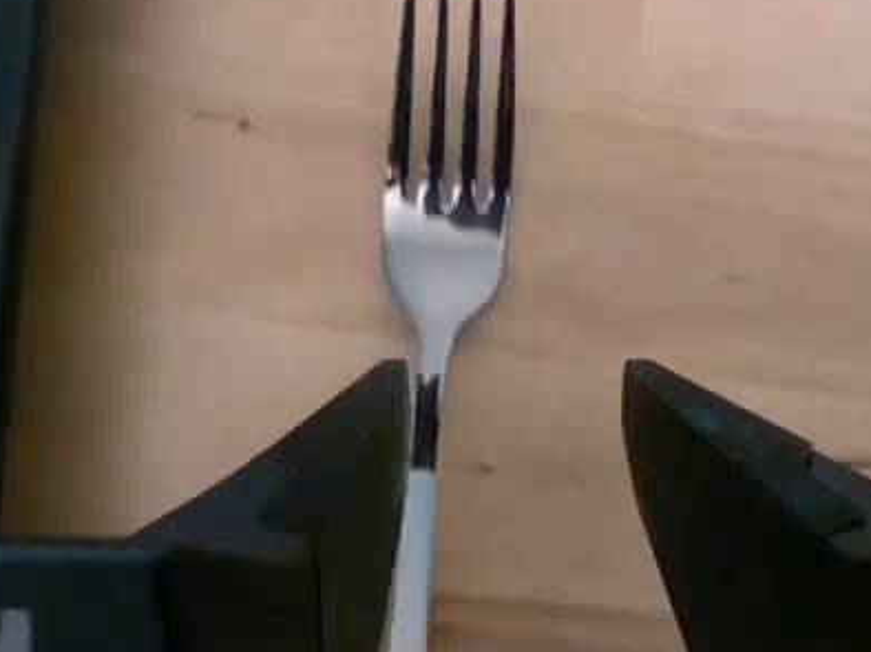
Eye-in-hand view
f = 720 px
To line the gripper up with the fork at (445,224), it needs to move 1.3 cm left.
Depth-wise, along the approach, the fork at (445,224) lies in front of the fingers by 2.4 cm.
